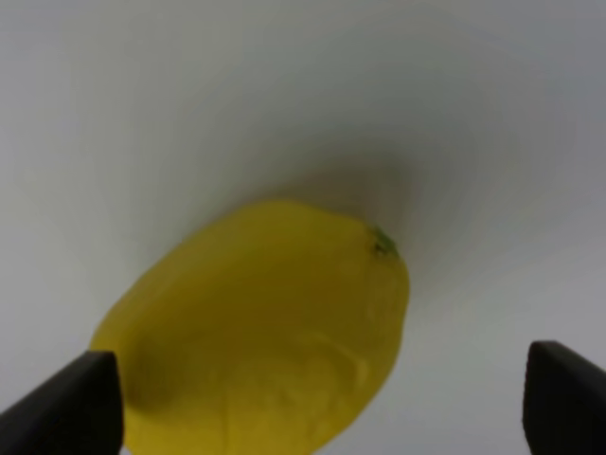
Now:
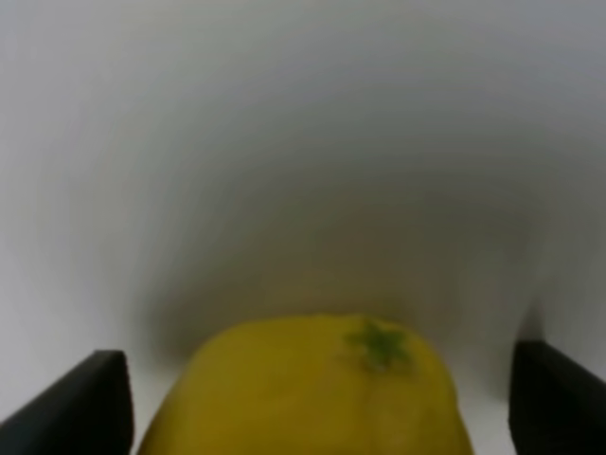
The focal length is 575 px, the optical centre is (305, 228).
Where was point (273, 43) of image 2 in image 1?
[261, 20]
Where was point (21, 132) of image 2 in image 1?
[92, 76]
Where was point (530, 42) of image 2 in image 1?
[418, 25]
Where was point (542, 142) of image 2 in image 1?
[429, 92]
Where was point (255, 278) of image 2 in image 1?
[242, 191]
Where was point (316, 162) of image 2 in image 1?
[287, 103]
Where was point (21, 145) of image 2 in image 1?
[91, 85]
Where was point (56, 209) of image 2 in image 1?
[108, 133]
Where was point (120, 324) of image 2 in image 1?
[143, 228]
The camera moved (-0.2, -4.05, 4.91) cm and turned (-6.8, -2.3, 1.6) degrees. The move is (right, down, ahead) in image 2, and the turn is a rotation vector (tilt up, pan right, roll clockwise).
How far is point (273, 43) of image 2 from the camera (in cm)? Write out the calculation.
Same point in image 1: (261, 20)
Lens distortion: small
With the camera's turn undone = (261, 20) rotated by (6.8, 2.3, -1.6) degrees = (275, -59)
Shift in y = -59 - 43 = -102 px
Pixels from centre = -59 - 228 = -287 px
Depth = (focal length * move down - pixels from centre * move ahead) / shift = (575 * (-4.05) - (-287) * 4.91) / (-102) = (-2328.75 - (-1409.17)) / (-102) = -919.58 / (-102) = 9.0 cm
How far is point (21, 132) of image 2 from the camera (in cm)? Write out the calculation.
Same point in image 1: (92, 76)
Lens distortion: small
With the camera's turn undone = (92, 76) rotated by (6.8, 2.3, -1.6) degrees = (105, 9)
Shift in y = 9 - 132 = -123 px
Pixels from centre = 9 - 228 = -219 px
Depth = (focal length * move down - pixels from centre * move ahead) / shift = (575 * (-4.05) - (-219) * 4.91) / (-123) = (-2328.75 - (-1075.29)) / (-123) = -1253.46 / (-123) = 10.2 cm
